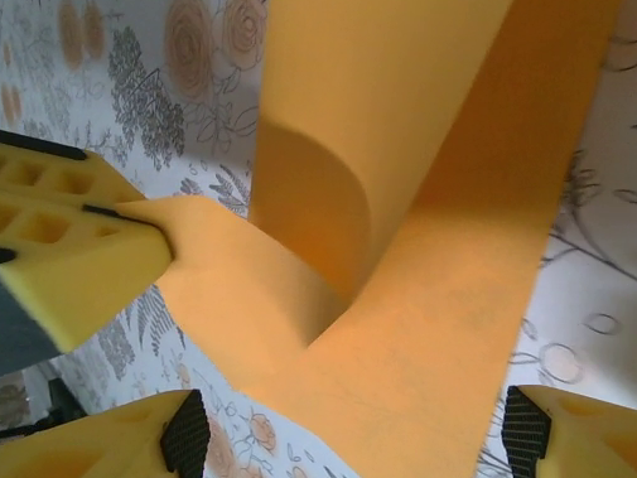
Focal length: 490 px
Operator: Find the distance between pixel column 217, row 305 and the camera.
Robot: 155 millimetres.
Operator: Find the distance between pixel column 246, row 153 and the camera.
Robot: 179 millimetres.
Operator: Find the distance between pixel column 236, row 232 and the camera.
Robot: 135 millimetres.
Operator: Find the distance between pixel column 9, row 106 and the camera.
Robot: 460 millimetres.
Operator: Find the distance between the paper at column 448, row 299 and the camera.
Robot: 124 millimetres.
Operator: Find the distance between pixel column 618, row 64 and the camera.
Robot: 83 millimetres.
